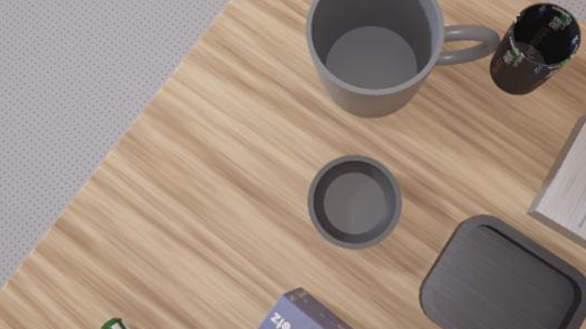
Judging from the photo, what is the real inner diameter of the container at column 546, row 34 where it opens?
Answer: 1.5 inches.
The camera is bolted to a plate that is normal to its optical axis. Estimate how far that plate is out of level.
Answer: 11°.
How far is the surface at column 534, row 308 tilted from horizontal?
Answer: 0°.
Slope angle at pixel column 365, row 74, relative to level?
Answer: 0°.
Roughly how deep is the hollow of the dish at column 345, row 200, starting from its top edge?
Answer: 0.4 inches.
